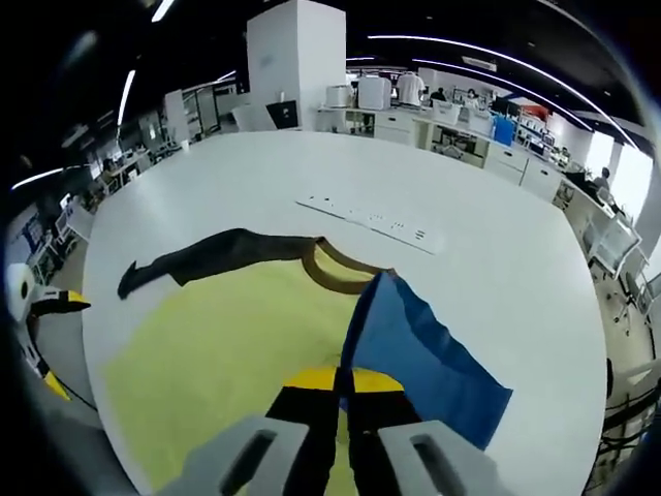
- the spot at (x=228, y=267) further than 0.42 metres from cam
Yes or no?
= no
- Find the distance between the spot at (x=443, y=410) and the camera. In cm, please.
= 15.5
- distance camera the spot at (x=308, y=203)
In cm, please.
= 42.7
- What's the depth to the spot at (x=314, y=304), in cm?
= 25.6
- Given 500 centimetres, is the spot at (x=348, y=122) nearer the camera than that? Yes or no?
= yes
